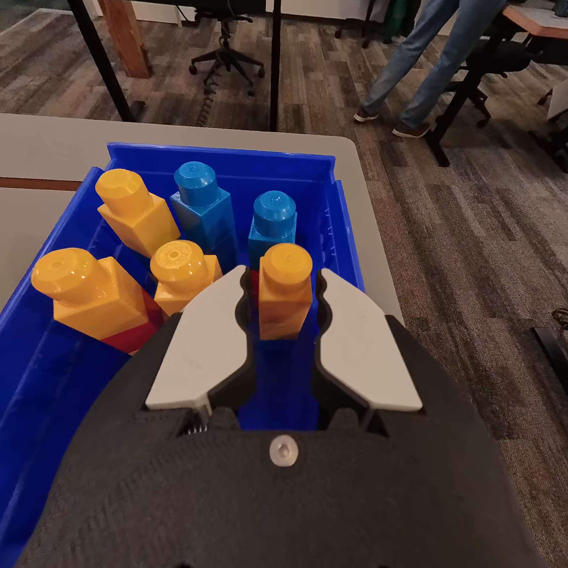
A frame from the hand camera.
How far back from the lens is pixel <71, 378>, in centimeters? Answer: Around 17.0 centimeters
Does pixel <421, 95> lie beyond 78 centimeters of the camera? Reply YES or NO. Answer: YES
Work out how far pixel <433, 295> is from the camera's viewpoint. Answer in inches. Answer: Around 48.0 inches
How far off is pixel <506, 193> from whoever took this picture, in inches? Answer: Around 66.2 inches
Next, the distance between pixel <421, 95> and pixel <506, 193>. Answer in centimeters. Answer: Around 91.8 centimeters
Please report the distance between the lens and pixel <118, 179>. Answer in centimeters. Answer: Around 14.7 centimeters
